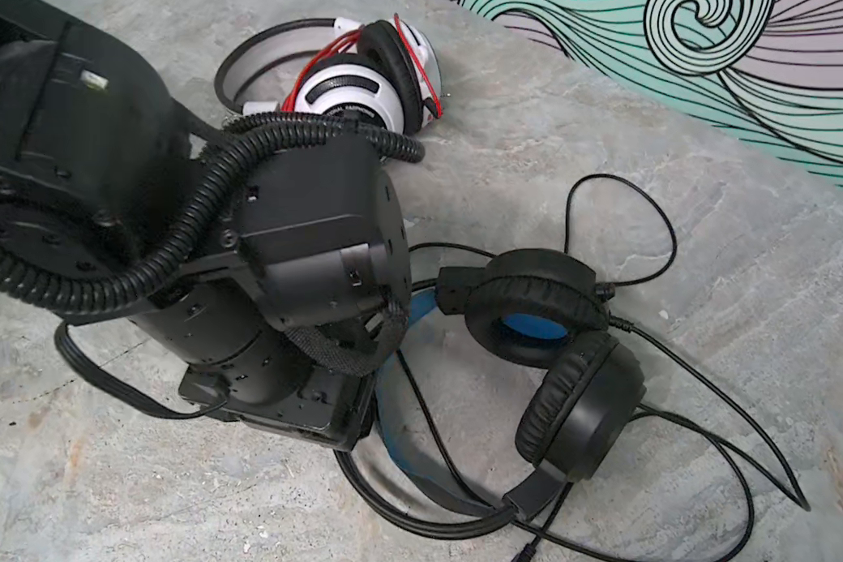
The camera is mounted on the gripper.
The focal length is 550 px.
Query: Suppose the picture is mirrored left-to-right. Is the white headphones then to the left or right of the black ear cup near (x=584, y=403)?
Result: right
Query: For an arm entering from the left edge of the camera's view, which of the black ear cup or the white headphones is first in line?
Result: the white headphones
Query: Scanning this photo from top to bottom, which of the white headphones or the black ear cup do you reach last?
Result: the black ear cup
